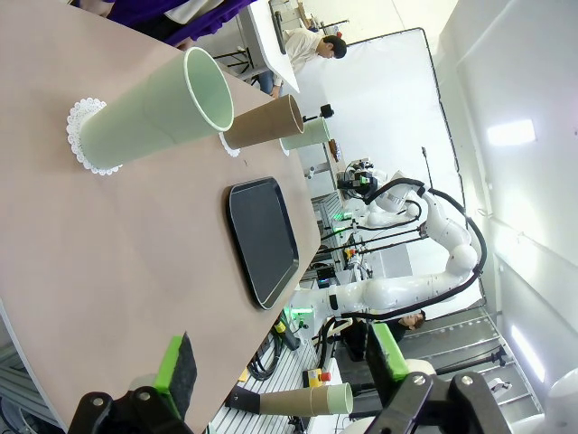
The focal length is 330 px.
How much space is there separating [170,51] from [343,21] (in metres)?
3.657

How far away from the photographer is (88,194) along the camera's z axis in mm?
307

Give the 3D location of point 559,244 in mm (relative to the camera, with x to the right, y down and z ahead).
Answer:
(2600, 196, 2302)

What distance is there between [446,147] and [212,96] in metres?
3.841

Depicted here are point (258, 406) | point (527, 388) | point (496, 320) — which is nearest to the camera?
point (258, 406)

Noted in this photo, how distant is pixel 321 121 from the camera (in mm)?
1097

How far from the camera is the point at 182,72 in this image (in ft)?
0.785

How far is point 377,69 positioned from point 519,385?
4.129 m

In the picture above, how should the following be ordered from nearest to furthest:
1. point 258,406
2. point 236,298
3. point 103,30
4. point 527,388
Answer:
1. point 103,30
2. point 236,298
3. point 258,406
4. point 527,388

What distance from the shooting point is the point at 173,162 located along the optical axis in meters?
0.495

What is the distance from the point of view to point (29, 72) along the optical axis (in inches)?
9.37

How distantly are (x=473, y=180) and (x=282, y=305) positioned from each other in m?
4.014

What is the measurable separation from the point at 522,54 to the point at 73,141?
3421 millimetres

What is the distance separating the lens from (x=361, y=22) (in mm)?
3373

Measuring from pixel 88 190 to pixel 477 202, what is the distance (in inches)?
180.30

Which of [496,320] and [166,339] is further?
[496,320]

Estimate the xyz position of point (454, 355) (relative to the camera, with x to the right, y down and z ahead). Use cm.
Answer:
(208.8, 161.2, 340.8)

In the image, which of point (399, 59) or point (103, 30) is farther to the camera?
point (399, 59)

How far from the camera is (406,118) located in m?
3.450

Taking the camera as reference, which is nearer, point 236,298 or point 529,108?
point 236,298

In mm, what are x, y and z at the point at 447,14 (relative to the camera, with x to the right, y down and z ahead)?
(2073, -2655, 3180)

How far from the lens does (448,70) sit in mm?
3454

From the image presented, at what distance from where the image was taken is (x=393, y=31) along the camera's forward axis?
132.75 inches
